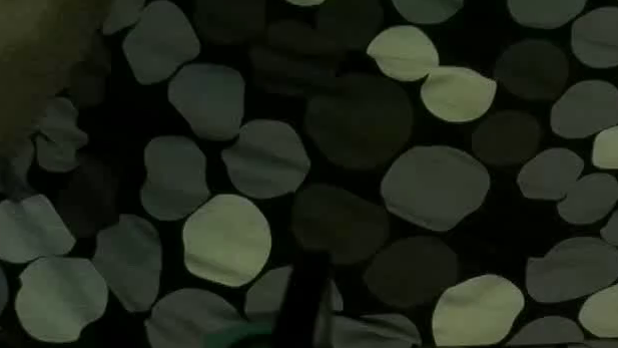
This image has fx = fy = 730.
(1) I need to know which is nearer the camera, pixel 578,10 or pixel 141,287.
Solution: pixel 578,10
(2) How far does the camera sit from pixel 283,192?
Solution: approx. 60.9 cm
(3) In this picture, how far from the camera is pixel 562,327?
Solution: approx. 66.7 cm
